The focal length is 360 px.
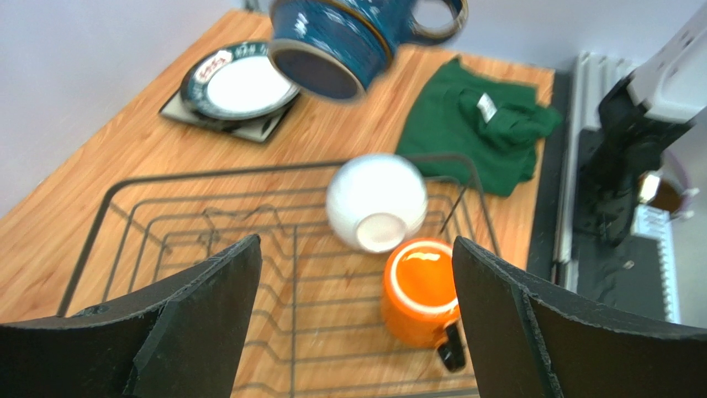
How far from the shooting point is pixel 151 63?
667mm

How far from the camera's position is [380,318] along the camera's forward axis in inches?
16.44

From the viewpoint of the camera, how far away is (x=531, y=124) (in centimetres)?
52.1

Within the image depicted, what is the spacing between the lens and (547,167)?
0.54 metres

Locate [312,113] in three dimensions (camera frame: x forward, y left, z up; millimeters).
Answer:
(614, 79, 152)

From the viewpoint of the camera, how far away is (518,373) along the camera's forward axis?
8.7cm

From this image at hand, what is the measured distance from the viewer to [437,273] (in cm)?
33.0

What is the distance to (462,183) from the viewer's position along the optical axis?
0.51 meters

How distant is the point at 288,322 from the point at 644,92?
1.537ft

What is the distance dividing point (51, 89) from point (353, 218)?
0.51m

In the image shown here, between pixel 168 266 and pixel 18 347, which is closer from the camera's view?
pixel 18 347

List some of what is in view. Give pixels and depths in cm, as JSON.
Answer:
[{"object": "round green-rimmed plate", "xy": [240, 83], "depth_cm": 63.0}]

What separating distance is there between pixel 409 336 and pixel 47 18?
637 millimetres

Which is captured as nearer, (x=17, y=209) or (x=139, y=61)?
(x=17, y=209)

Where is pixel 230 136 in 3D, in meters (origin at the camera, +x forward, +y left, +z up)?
(0.590, 0.211, 0.109)

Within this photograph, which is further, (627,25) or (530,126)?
(627,25)

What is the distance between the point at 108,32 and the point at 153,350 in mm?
696

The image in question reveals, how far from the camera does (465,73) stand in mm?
619
